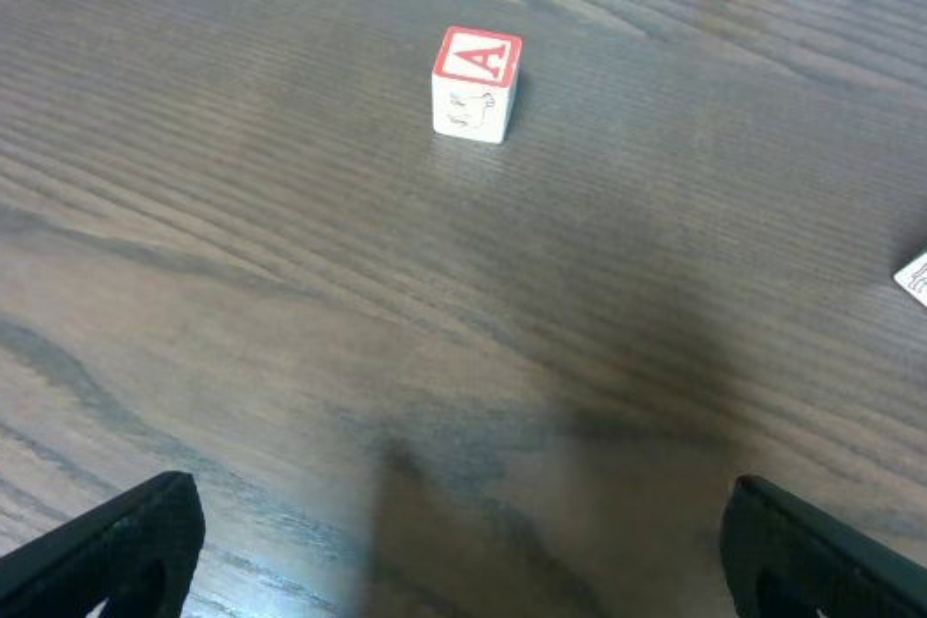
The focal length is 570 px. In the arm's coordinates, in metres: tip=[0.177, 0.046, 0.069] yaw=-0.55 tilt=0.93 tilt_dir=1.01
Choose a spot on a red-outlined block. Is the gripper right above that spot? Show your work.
Red-outlined block: pixel (478, 57)
Going straight down, the gripper lands at: (446, 545)
Offset right in the image ≈ 0.008 m
Offset up in the image ≈ 0.172 m
Image right, in the arm's axes = (cos(yaw), sin(yaw)) = (cos(-0.55), sin(-0.55)) = (0.853, -0.523)
Image up, in the arm's axes = (-sin(yaw), cos(yaw)) = (0.523, 0.853)
Move = offset right × image right + offset up × image up = 0.008 × (0.853, -0.523) + 0.172 × (0.523, 0.853) = (0.097, 0.143) m
Target = tip + move = (0.177, 0.046) + (0.097, 0.143) = (0.274, 0.189) m
Distance to move = √(0.097² + 0.143²) = 0.173 m
Lined up (within 0.02 m)? 0.173 ≥ 0.02, so no
